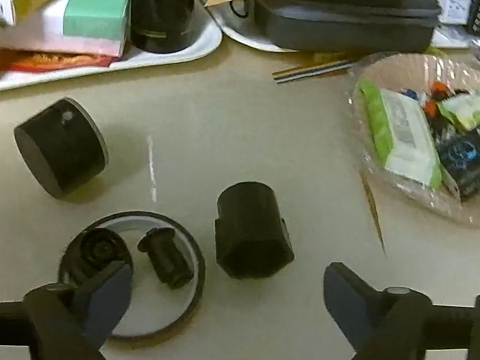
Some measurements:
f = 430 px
Should a person facing the camera turn right to look at the round cylinder located at (62,156)? yes
Suppose a caption reads 'the hexagonal cap located at (253,230) appears on the right side of the round cylinder located at (62,156)'. Is the caption in error? no
